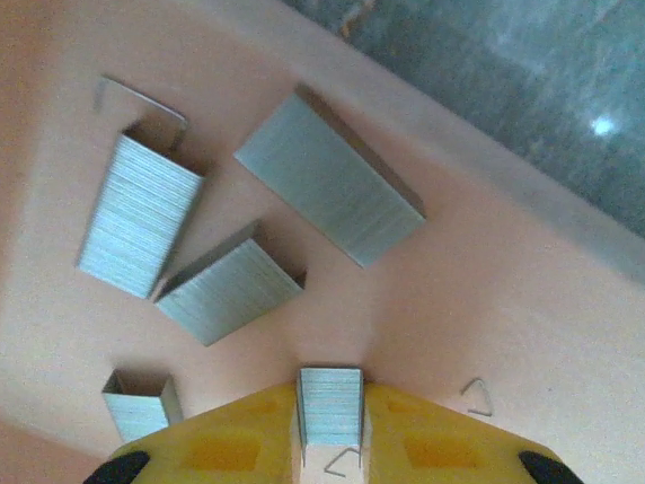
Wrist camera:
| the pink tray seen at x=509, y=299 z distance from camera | 3 in |
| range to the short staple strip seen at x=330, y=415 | 4 in |
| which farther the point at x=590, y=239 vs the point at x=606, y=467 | the point at x=606, y=467 |
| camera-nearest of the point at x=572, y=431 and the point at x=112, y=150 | the point at x=112, y=150 |
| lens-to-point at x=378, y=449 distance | 3 in |
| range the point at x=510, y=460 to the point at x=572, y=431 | 2 in |
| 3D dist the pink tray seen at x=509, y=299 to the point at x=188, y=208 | 2 in |
